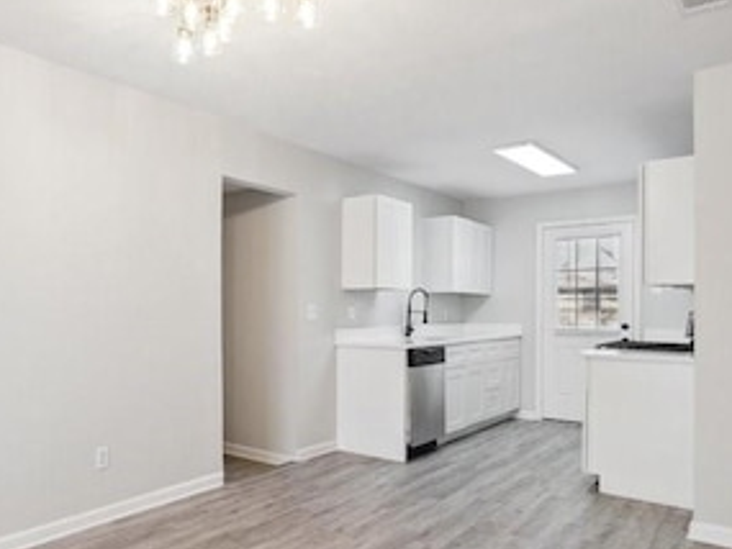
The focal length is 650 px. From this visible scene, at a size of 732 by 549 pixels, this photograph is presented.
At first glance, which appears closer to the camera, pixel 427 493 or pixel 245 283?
pixel 427 493

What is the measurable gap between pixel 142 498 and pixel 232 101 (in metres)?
2.49

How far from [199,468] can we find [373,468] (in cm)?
143

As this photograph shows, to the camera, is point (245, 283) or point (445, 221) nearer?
point (245, 283)

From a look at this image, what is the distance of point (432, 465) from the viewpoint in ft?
16.6

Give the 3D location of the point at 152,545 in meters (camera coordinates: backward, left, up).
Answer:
(-3.03, 1.08, -1.38)

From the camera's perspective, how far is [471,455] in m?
5.44

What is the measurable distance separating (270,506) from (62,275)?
1.85 meters

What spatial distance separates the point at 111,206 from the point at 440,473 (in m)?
2.98

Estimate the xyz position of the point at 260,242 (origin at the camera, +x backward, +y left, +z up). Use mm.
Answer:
(-5230, 888, 246)

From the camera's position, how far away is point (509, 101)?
4.34 metres

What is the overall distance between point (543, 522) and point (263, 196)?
3.09 m

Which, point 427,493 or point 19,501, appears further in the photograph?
point 427,493

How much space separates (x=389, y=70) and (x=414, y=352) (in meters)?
2.38

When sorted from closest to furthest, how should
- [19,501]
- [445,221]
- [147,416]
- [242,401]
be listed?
1. [19,501]
2. [147,416]
3. [242,401]
4. [445,221]

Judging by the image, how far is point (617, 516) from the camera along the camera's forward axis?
3.95m

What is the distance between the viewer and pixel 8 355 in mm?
2891

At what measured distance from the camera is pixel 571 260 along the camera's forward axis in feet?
24.0

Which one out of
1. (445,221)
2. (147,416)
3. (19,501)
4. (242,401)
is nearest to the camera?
(19,501)

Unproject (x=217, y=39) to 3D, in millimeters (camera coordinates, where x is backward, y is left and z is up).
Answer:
(-2602, 613, 924)

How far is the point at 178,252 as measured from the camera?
3.93 meters

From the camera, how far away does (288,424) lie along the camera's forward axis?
16.2ft

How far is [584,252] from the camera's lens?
23.8 ft
